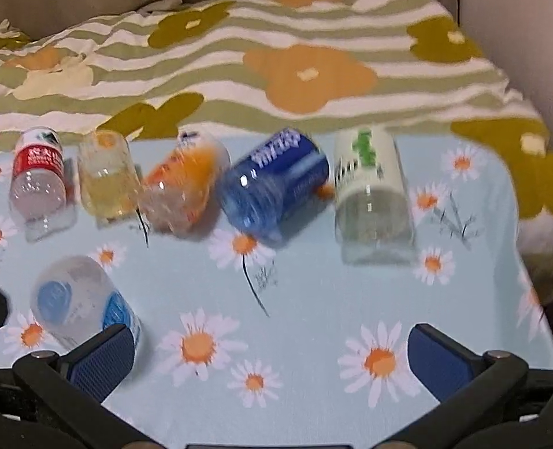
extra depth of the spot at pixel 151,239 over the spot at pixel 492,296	7.0 cm
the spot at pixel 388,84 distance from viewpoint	84.1 cm
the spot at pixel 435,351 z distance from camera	11.5 cm
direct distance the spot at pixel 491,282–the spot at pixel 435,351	25.4 cm
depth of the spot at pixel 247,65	89.6 cm
